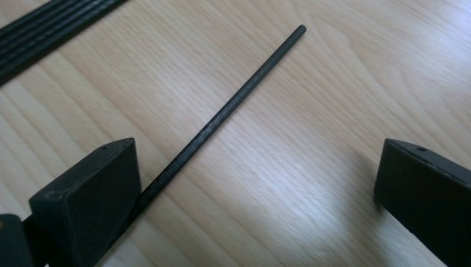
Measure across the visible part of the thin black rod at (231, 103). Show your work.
True size ≈ 12.2 cm
Endpoints: (123, 223), (302, 25)
Size in pixels = √((302 − 123)² + (223 − 25)²) = 267 px
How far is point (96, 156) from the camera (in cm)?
6.9
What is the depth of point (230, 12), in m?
0.128
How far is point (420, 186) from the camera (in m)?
0.067
